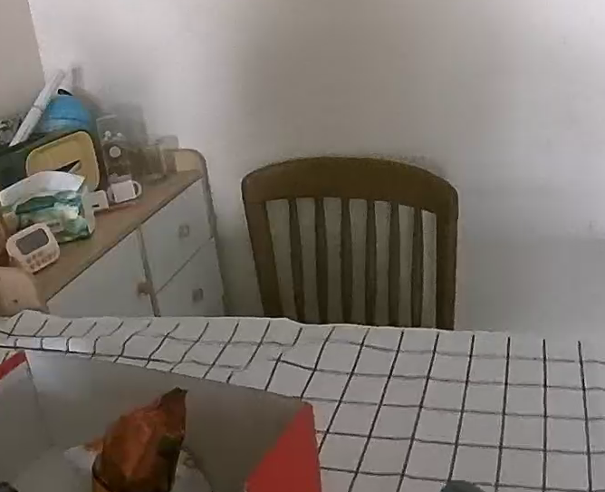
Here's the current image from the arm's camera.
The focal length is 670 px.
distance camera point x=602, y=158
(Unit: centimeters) The depth is 116.4 centimetres.
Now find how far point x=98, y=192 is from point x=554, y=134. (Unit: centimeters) roughly 83.7 centimetres
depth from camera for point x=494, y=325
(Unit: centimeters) About 134.3 centimetres.
